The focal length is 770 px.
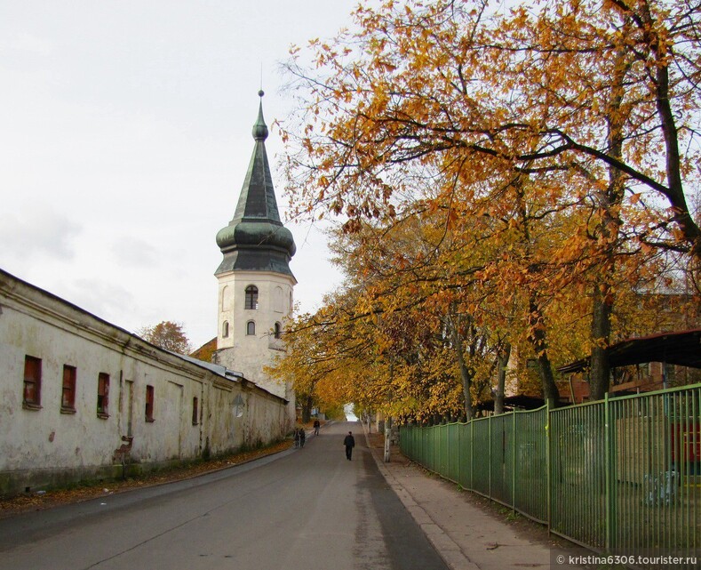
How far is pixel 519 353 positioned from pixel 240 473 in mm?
11981

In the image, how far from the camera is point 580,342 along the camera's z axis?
64.9 feet

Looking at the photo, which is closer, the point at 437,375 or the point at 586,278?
the point at 586,278

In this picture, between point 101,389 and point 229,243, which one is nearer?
point 101,389

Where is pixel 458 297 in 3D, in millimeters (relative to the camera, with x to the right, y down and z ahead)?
(1797, 206, 12805)

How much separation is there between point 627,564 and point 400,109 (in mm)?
5545

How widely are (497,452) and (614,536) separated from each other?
21.1ft

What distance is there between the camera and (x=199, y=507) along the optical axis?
14.6 metres

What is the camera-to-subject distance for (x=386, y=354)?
102 feet

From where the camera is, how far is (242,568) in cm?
796

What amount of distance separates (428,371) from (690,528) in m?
24.5

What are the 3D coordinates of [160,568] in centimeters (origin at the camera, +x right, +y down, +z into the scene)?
(-193, 288, 784)

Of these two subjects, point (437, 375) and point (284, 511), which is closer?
point (284, 511)

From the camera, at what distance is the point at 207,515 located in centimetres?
1309

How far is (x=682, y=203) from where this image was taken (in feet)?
29.9

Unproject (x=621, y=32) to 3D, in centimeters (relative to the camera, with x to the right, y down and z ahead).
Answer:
(320, -298, 911)

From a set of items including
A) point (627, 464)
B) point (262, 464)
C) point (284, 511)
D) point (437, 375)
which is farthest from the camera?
point (262, 464)

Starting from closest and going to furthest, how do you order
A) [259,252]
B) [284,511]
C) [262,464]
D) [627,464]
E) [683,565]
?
[683,565], [627,464], [284,511], [262,464], [259,252]

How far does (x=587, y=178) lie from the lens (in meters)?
10.4

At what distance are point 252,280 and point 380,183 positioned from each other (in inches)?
2413

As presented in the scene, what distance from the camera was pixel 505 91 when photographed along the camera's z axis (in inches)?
418

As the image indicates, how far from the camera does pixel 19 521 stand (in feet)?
39.8

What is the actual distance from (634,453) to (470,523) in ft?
18.1
